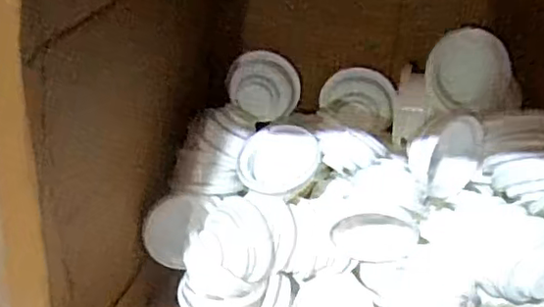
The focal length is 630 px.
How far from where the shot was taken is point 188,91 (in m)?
0.669

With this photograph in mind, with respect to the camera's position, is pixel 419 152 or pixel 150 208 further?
pixel 150 208

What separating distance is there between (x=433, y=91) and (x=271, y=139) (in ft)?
0.535

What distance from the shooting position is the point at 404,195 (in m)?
0.585

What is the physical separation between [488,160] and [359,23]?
188 mm

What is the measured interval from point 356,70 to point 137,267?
301mm

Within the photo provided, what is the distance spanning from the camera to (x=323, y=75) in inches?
26.70

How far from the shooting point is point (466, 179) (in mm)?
604

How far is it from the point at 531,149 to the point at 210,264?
0.314 m

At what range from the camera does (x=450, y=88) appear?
0.597 metres

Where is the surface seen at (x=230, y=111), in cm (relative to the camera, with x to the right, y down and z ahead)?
(-4.4, -4.5, 67.0)

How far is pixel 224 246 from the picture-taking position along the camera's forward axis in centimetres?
58.0

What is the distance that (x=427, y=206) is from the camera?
24.49 inches

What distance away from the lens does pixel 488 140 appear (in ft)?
1.943

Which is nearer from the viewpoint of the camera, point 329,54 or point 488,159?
point 488,159

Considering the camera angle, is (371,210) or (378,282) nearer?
(371,210)

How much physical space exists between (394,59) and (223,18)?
180mm

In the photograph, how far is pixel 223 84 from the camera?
0.681 m

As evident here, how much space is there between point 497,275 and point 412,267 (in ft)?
0.253

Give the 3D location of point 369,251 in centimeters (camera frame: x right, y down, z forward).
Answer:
(9.4, 9.5, 61.4)

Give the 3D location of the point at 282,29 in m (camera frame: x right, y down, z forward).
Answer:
(0.011, -0.130, 0.668)
